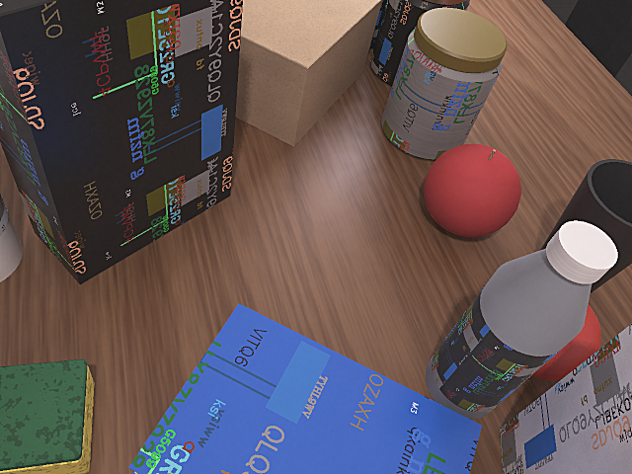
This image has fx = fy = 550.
viewer distance to the bottle at (x=519, y=321): 29.3cm.
viewer distance to the jar at (x=442, y=81): 47.1cm.
viewer distance to the spot at pixel (x=600, y=247): 27.1cm.
viewer distance to the book at (x=299, y=414): 35.0cm.
viewer distance to the spot at pixel (x=123, y=115): 32.4cm.
viewer distance to the spot at pixel (x=563, y=16): 230.4cm.
camera range to the spot at pixel (x=526, y=335): 29.4cm.
